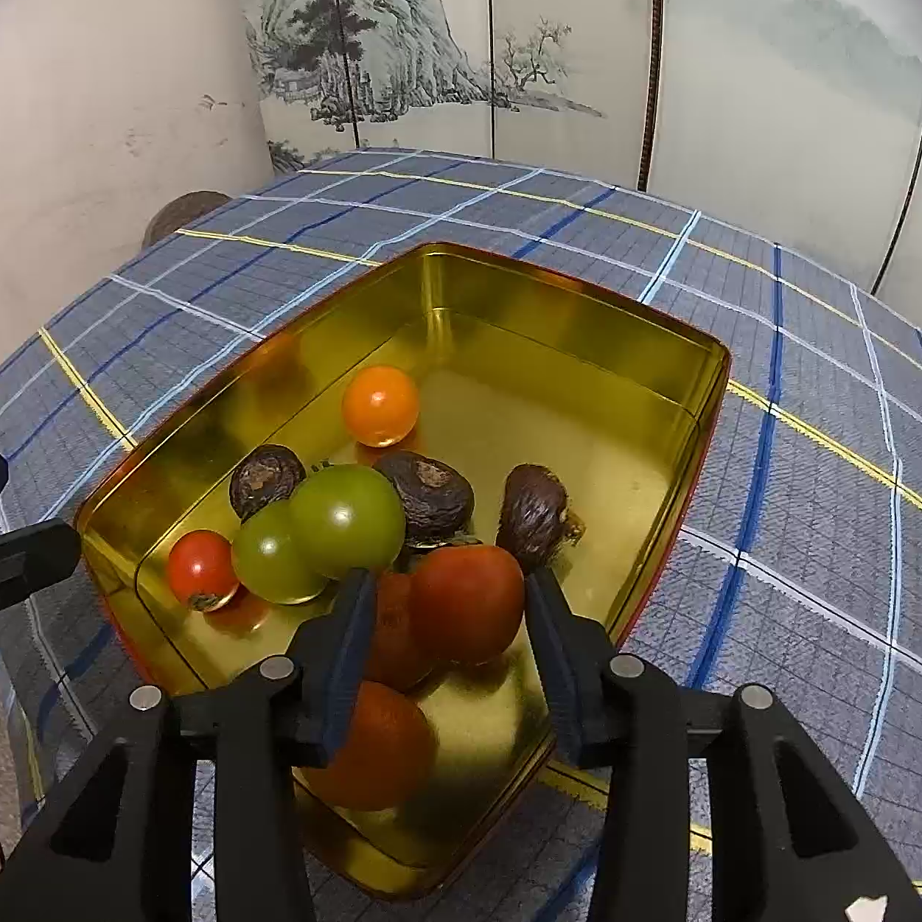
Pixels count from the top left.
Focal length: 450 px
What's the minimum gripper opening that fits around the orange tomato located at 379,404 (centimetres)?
3.3 cm

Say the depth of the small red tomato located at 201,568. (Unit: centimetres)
14.3 cm

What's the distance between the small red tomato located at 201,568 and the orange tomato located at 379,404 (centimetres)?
9.7 cm

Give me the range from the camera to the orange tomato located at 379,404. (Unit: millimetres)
185 mm

